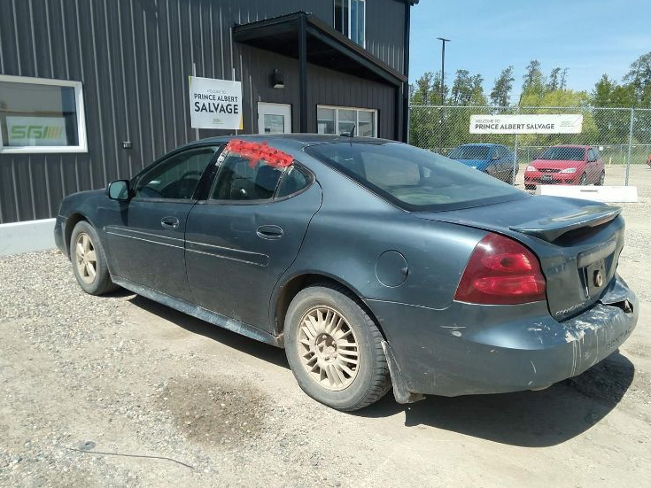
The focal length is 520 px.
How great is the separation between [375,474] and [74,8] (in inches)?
328

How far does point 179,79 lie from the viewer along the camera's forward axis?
31.0ft

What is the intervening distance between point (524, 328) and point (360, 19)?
12503mm

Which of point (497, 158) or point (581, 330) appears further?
point (497, 158)

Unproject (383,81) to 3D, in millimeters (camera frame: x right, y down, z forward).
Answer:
(1560, -4345, 13910)

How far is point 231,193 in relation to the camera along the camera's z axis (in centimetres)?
350

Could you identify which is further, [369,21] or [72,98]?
[369,21]

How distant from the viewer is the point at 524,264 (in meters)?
2.36

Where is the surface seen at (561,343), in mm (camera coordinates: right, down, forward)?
(1077, 453, 2381)

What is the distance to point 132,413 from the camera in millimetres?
2909

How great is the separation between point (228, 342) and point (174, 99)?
669 centimetres

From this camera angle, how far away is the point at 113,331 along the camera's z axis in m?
4.14

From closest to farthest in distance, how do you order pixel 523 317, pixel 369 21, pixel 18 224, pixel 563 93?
pixel 523 317
pixel 18 224
pixel 369 21
pixel 563 93

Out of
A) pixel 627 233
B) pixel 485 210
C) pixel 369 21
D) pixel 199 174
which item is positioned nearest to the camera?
pixel 485 210

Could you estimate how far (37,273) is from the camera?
5.98 metres

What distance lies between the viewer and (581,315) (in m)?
2.64

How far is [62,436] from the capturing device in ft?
8.77

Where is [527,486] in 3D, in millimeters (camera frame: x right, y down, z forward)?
(894, 1074, 2311)

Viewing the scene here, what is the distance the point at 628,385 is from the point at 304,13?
301 inches

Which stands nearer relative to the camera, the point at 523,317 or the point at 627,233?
the point at 523,317

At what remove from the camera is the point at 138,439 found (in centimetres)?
265

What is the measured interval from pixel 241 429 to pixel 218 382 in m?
0.59

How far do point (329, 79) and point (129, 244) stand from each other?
925cm
